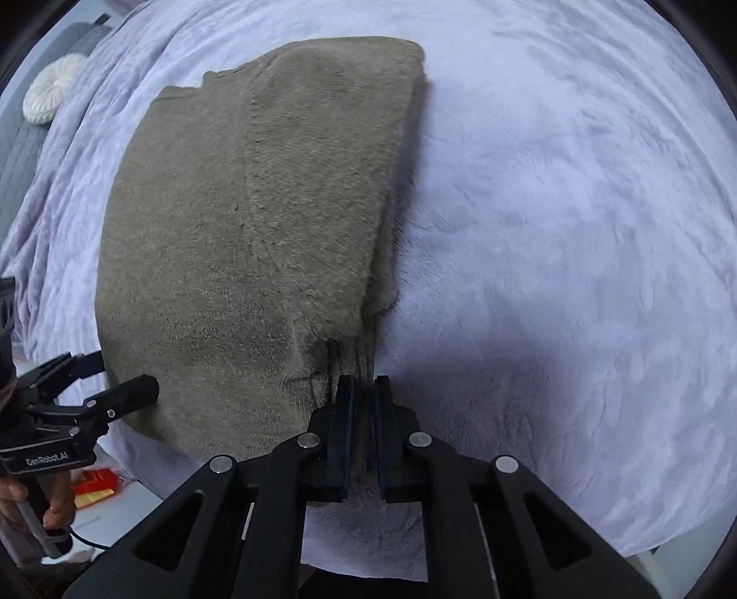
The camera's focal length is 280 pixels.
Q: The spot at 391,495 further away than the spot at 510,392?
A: no
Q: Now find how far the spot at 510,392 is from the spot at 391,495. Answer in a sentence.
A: The distance from the spot at 391,495 to the spot at 510,392 is 0.066 m.
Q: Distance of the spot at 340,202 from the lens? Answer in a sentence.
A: The scene depth at the spot at 340,202 is 0.100 m.
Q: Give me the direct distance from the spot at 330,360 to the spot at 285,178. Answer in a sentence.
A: The segment joining the spot at 330,360 and the spot at 285,178 has a length of 0.075 m.
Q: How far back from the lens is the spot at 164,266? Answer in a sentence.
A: By my estimate, the spot at 164,266 is 0.118 m from the camera.
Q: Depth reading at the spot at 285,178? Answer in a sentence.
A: From the viewpoint of this photo, the spot at 285,178 is 0.100 m away.
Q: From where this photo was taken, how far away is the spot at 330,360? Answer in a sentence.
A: From where the picture was taken, the spot at 330,360 is about 0.110 m away.
